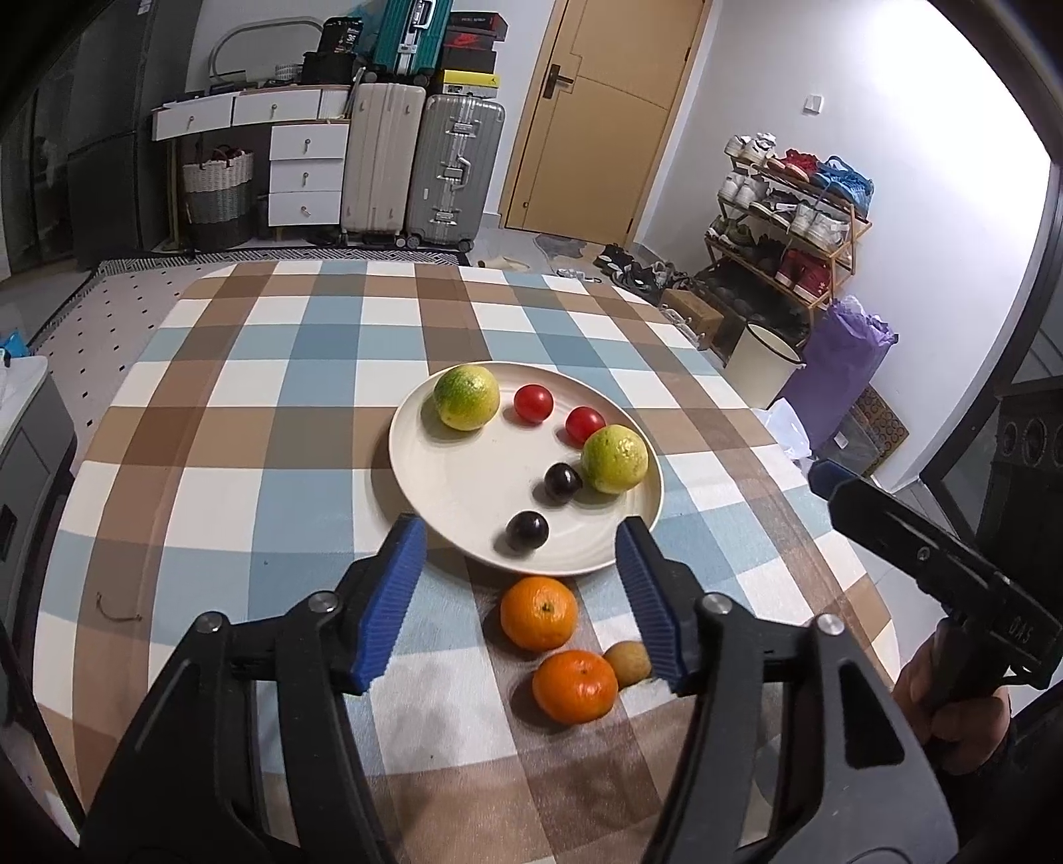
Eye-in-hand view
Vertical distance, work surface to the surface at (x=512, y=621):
1 in
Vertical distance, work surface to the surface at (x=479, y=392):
2 in
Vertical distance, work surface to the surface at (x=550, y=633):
1 in
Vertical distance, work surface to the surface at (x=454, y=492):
0 in
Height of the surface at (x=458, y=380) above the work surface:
2 in
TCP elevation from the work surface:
4 in
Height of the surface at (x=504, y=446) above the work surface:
0 in
